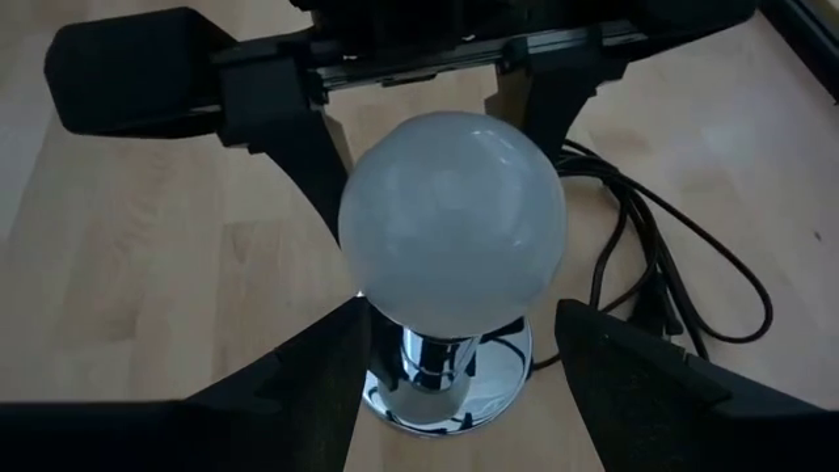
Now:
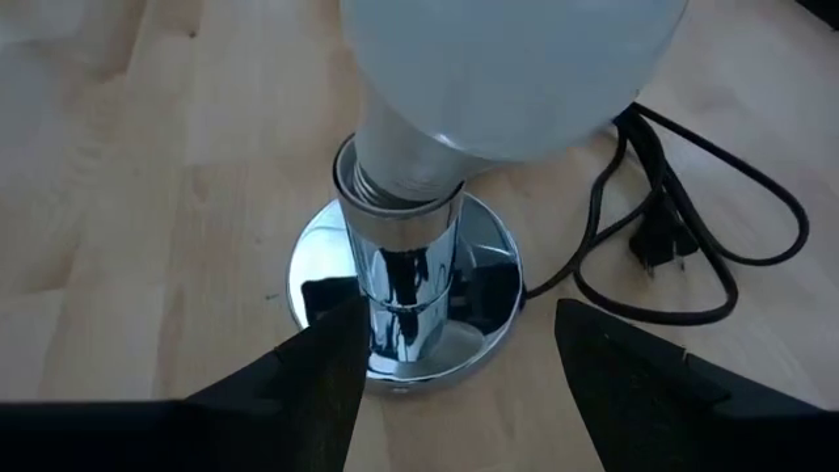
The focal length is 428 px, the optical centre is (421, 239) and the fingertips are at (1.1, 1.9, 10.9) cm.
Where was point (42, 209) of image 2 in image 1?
[107, 261]
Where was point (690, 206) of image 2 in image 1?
[679, 284]
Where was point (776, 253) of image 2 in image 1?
[747, 334]
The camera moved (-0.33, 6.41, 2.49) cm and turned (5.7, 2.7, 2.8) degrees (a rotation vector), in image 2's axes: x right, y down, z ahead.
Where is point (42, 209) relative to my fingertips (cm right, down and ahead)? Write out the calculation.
Match in image 1: (107, 261)
Lens distortion: small
Without the rotation = (107, 261) rotated by (-5.7, -2.7, -2.8) degrees = (73, 322)
Disparity in y = 322 - 209 = 113 px
Pixels from centre = 322 - 239 = 83 px
Depth = (focal length × move down - pixels from centre × move ahead) / disparity = (428 × 6.41 - 83 × 2.49) / 113 = (2743.48 - 206.67) / 113 = 2536.81 / 113 = 22.4 cm
Right of the camera ≈ -20.1 cm
Down from the camera ≈ -1.6 cm
From the fingertips = (right, down, depth) - fingertips = (-20.1, -1.6, 22.4) - (1.1, 1.9, 10.9) = (-21.2, -3.5, 11.5) cm
Would the fingertips close on that exact spot? no
